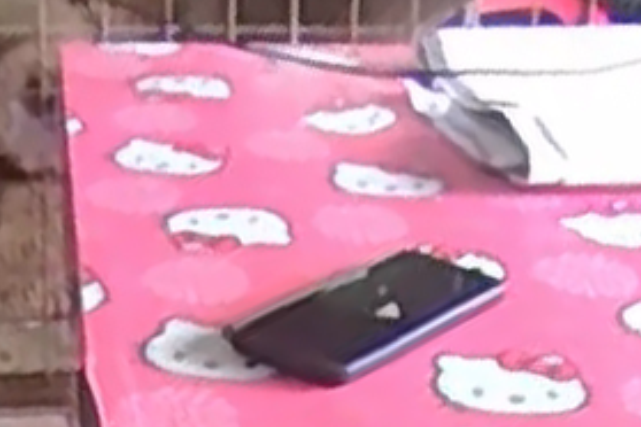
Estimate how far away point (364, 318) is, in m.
0.930
